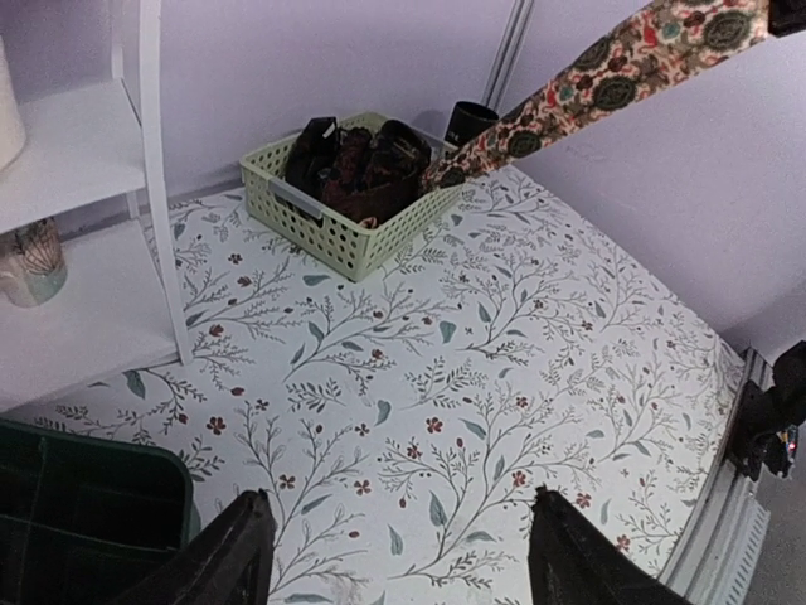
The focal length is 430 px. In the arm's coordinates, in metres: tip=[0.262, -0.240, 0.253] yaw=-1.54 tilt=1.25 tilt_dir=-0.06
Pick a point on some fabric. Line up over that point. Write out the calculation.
Fabric: at (675, 38)
Going straight down, the gripper lands at: (321, 598)
Error right in the picture ≈ 0.181 m
Error up in the picture ≈ 0.270 m
Picture right, in the arm's axes = (cos(yaw), sin(yaw)) = (cos(-1.54), sin(-1.54)) = (0.031, -1.000)
Picture up, in the arm's axes = (-sin(yaw), cos(yaw)) = (1.000, 0.031)
Move = error right · picture right + error up · picture up = 0.181 · (0.031, -1.000) + 0.270 · (1.000, 0.031) = (0.276, -0.173) m
New position = tip + move = (0.262, -0.240) + (0.276, -0.173) = (0.538, -0.413) m
Distance to move = √(0.276² + (-0.173)²) = 0.326 m
Lined up already (within 0.02 m)? 0.326 ≥ 0.02, so no
